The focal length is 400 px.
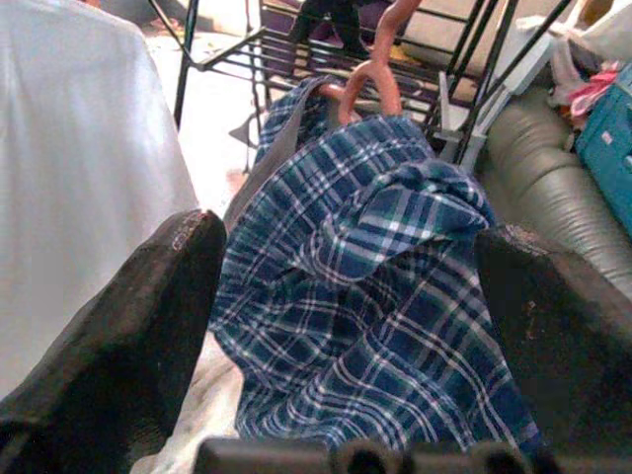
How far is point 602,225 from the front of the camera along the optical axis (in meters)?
0.800

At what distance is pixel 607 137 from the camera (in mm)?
862

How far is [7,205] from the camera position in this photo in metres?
0.345

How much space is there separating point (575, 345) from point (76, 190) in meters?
0.454

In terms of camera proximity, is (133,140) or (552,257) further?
(133,140)

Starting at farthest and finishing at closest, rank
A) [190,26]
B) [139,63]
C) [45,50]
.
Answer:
[190,26]
[139,63]
[45,50]

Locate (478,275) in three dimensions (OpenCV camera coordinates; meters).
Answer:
(0.041, 0.011, 0.100)

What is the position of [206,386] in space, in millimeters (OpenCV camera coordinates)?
(-234, 328, 849)

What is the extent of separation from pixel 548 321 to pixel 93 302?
0.259 ft

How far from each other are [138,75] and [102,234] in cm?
18.6

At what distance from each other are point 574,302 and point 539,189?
1.048 meters

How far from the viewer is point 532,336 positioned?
79 millimetres

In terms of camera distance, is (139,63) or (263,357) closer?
(263,357)

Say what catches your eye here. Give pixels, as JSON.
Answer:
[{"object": "blue plaid garment", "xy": [366, 297]}]

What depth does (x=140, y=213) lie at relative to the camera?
49.9 centimetres

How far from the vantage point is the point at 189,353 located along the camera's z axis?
0.261ft

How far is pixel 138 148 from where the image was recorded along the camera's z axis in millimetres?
459

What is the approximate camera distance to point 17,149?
1.108 feet
